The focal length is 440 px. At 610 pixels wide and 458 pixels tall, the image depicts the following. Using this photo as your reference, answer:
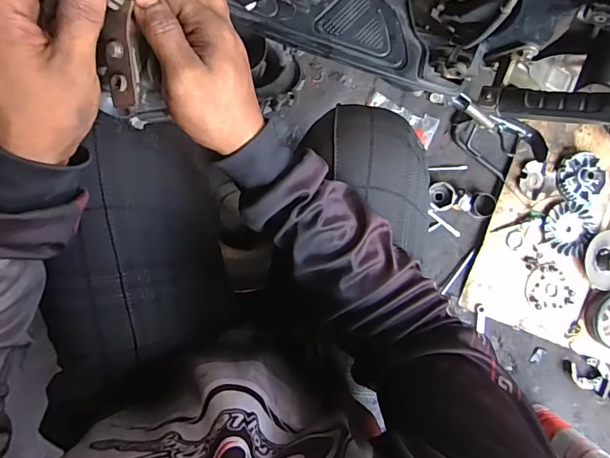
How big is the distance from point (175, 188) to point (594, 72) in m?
0.465

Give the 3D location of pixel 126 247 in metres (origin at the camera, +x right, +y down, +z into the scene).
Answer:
(-0.162, 0.016, 0.415)

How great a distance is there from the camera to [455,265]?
84.6 centimetres

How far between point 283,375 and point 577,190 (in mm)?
710

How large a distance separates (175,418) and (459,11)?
534 millimetres

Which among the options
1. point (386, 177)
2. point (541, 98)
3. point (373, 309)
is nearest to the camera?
point (373, 309)

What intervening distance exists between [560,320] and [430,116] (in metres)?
0.483

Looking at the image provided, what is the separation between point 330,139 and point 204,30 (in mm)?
160

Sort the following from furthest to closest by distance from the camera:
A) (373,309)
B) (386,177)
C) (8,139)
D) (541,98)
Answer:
(541,98)
(386,177)
(373,309)
(8,139)

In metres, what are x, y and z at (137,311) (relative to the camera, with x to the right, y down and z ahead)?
(-0.161, 0.079, 0.442)

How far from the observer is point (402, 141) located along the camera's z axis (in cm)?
41.7

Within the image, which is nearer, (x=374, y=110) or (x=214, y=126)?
(x=214, y=126)

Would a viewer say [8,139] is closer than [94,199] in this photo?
Yes

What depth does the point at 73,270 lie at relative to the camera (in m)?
0.410

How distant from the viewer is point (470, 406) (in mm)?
313

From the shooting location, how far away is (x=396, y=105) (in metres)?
0.819

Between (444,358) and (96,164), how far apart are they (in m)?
0.331

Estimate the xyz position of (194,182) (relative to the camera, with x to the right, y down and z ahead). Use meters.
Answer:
(-0.112, -0.049, 0.457)

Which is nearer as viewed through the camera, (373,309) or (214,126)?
(214,126)

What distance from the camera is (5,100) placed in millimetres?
254

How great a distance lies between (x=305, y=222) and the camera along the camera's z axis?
0.344 meters

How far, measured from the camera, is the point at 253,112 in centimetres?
31.7

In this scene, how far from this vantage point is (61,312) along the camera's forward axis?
17.34 inches
